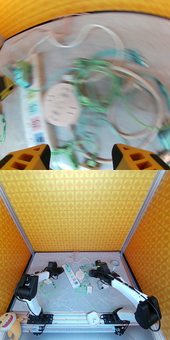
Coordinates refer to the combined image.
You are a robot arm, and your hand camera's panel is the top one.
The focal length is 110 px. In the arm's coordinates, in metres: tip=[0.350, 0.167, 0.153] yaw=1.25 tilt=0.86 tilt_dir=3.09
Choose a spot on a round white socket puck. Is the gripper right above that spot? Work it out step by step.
Round white socket puck: at (61, 106)
Where the gripper would land: (99, 135)
Error right in the picture ≈ -0.081 m
Error up in the picture ≈ 0.067 m
Picture right, in the arm's axes = (cos(yaw), sin(yaw)) = (cos(1.25), sin(1.25)) = (0.315, 0.949)
Picture up, in the arm's axes = (-sin(yaw), cos(yaw)) = (-0.949, 0.315)
Move = error right · picture right + error up · picture up = -0.081 · (0.315, 0.949) + 0.067 · (-0.949, 0.315) = (-0.089, -0.056) m
Target = tip + move = (0.350, 0.167) + (-0.089, -0.056) = (0.261, 0.111) m
Length of the move = √((-0.089)² + (-0.056)²) = 0.105 m
Lined up (within 0.02 m)? 0.105 ≥ 0.02, so no
